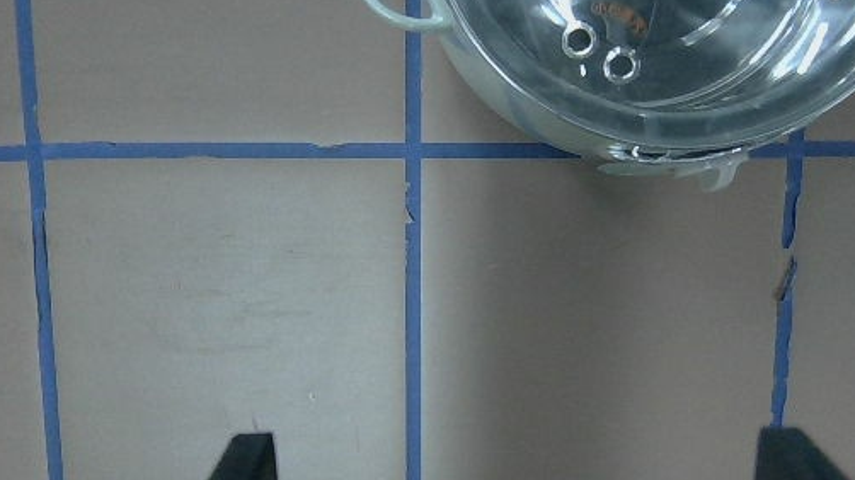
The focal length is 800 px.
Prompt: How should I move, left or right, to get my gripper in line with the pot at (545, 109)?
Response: Right.

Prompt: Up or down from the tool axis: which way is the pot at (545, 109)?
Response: Up.

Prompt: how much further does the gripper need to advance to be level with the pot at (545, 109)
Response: ~22.1 cm.

